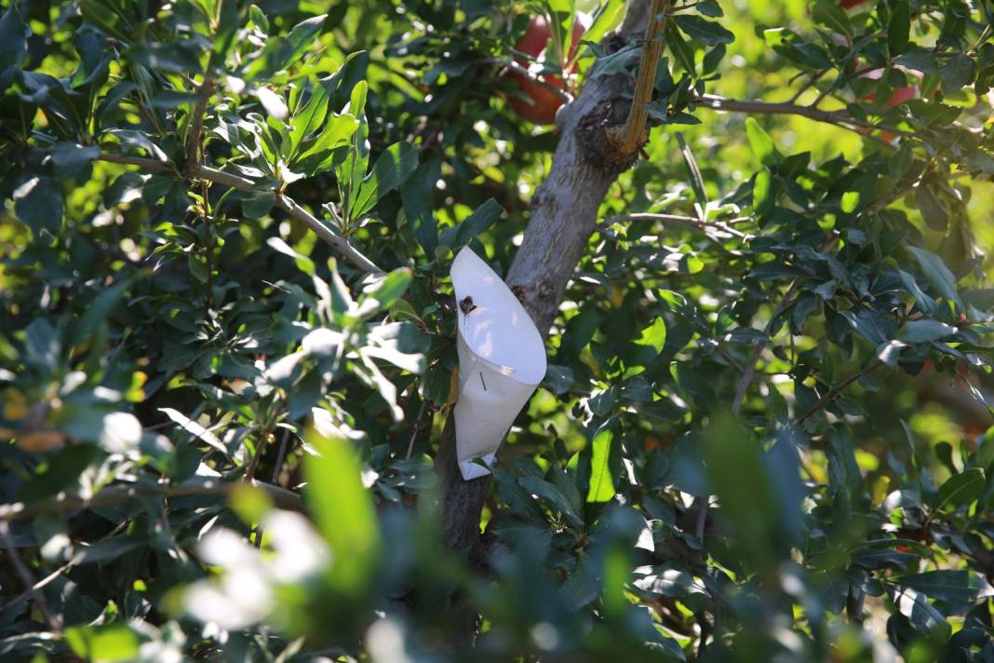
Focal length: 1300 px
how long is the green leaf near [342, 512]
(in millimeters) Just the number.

68

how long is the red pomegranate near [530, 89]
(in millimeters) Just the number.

88

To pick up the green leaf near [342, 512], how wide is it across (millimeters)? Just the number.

24

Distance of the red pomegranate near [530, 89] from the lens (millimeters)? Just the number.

1100

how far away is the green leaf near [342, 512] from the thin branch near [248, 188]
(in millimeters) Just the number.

332

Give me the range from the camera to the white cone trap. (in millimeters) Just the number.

776

